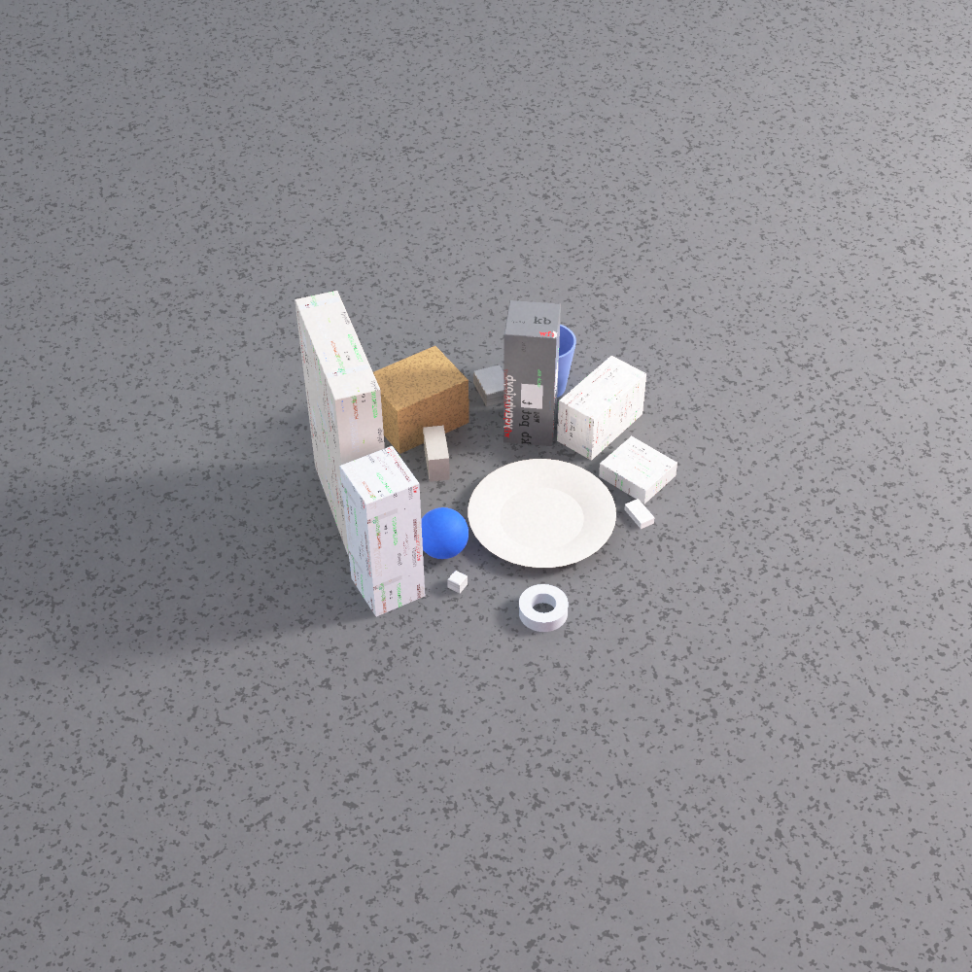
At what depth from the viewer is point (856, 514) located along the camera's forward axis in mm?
2005

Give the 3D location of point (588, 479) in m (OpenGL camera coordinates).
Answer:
(0.139, 0.009, -2.031)

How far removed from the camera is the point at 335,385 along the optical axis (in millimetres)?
1747

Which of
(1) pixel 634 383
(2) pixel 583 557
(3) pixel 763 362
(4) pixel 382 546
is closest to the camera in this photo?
(4) pixel 382 546

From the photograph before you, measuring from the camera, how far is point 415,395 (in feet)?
6.720

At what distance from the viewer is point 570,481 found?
2035 millimetres

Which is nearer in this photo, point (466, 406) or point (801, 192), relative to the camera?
point (466, 406)

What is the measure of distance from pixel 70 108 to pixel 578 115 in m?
0.911

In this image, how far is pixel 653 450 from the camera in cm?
205.2

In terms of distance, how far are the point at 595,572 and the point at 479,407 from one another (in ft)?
1.127

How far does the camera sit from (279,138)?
8.617 feet

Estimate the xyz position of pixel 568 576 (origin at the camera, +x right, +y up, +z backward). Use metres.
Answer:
(0.106, -0.117, -1.932)

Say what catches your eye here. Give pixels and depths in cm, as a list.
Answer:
- block [639,513]: 199.3 cm

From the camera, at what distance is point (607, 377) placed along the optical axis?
2078 millimetres

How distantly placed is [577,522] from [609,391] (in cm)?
19.6

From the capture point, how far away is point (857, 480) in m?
2.049

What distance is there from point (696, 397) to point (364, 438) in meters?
0.589

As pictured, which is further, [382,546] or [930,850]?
[382,546]
